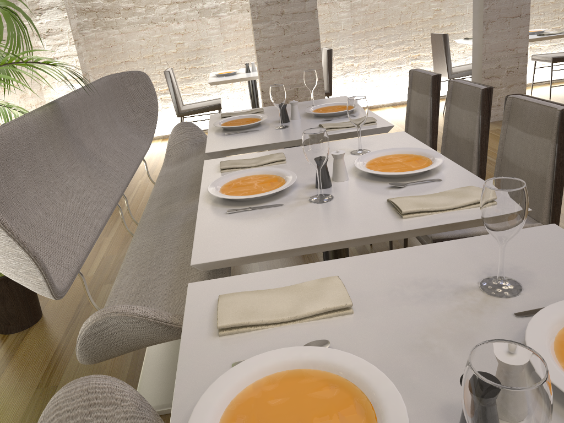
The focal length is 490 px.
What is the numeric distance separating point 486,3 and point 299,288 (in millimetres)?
4635

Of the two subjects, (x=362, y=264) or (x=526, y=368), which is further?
(x=362, y=264)

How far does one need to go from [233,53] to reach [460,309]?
18.2 feet

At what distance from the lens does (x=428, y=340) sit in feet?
2.89

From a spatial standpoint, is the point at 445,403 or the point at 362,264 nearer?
the point at 445,403

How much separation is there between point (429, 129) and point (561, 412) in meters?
2.35

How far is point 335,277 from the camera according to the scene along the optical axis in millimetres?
1102

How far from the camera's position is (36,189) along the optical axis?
1804 millimetres

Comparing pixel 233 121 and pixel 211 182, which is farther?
pixel 233 121

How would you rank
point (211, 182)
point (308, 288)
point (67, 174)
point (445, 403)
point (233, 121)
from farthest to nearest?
point (233, 121) > point (67, 174) > point (211, 182) > point (308, 288) > point (445, 403)

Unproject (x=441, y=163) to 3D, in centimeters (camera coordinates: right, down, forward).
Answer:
(55, -10, 168)

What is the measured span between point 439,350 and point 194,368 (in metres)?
0.44

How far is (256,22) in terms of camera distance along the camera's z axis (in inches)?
180

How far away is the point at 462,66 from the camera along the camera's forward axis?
589cm

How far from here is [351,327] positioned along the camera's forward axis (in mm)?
943

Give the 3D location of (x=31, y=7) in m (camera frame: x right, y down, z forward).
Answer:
(-2.19, -1.61, 4.27)

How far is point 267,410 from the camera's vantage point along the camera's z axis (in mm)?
746

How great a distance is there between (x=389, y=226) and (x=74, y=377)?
1.55 meters

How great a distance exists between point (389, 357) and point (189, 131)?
9.53 ft

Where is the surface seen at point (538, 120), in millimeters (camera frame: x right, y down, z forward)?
(986, -270, 1877)

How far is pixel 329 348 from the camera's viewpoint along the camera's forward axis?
843 mm

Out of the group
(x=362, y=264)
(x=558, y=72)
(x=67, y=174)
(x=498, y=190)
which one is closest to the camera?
(x=498, y=190)

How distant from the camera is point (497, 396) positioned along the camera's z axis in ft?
1.53
